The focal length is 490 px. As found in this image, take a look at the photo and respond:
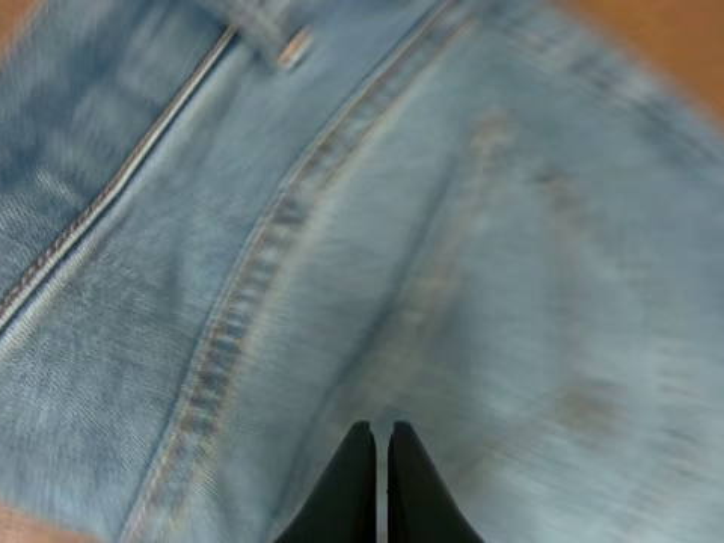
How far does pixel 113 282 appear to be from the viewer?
0.147 metres

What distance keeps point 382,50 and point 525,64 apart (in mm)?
57

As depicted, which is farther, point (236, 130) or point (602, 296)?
point (602, 296)

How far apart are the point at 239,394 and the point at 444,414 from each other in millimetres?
70

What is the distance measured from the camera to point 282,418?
0.157 metres

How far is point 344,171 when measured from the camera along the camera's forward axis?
165 mm

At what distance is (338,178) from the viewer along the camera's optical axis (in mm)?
164

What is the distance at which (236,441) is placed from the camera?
0.504 ft

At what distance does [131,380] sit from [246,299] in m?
0.040

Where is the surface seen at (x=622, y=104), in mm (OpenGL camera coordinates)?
(106, 68, -193)

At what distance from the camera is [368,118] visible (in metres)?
0.168

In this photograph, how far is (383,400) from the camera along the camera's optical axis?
16.5 centimetres

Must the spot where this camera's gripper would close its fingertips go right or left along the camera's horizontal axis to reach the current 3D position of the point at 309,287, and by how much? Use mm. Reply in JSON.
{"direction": "left", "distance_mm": 21}

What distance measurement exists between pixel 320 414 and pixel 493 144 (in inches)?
4.47

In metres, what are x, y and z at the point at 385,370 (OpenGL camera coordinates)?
(0.008, -0.033, -0.166)

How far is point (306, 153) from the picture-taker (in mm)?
162

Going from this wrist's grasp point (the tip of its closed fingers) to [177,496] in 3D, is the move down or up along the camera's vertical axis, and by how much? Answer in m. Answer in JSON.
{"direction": "down", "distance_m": 0.034}

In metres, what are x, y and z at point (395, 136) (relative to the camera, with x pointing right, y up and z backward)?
(0.012, 0.047, -0.169)

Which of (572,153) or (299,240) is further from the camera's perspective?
(572,153)

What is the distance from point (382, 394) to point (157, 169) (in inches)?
3.96

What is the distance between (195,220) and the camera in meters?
0.153

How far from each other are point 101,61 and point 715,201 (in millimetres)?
239

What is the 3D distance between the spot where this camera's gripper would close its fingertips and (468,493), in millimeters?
95

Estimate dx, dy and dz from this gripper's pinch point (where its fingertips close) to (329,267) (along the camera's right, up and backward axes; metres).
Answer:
(-0.015, 0.035, -0.067)

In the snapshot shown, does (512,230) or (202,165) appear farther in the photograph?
(512,230)
